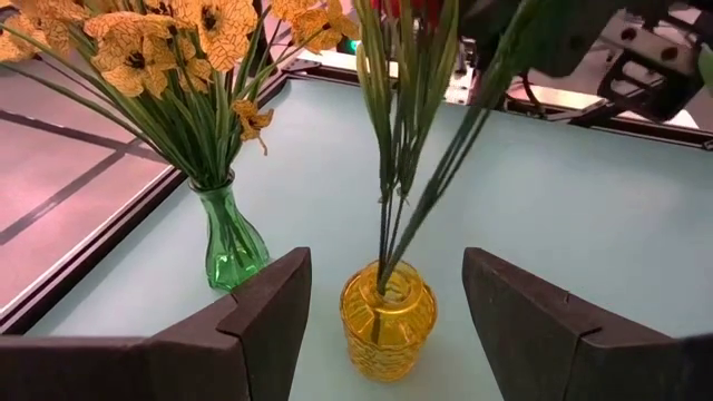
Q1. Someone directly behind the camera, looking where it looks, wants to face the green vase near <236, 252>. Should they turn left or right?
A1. Left.

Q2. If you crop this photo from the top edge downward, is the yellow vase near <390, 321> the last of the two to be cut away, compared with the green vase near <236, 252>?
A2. Yes.

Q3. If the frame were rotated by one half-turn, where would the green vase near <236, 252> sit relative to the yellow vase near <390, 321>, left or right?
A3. Right.

